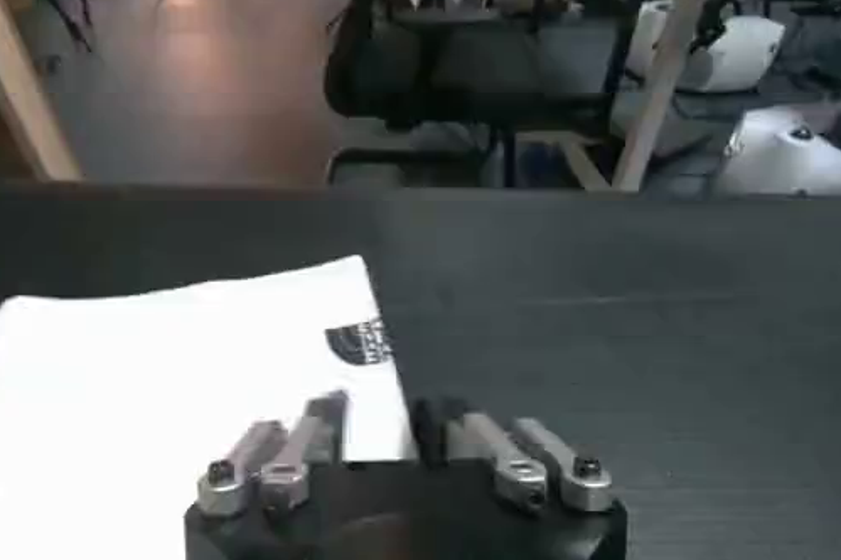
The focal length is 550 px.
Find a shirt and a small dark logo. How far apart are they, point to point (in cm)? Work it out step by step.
Shirt: at (139, 405), depth ≈ 21.9 cm
Small dark logo: at (356, 344), depth ≈ 23.8 cm
Offset in the image plane ≈ 9.0 cm
Depth offset = 23.8 − 21.9 = 1.9 cm
Total distance = √(offset in the image plane² + depth offset²) = √(9.0² + 1.9²) = 9.2 cm
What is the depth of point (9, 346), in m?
0.241
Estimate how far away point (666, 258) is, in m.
0.282
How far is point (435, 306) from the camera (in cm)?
26.0
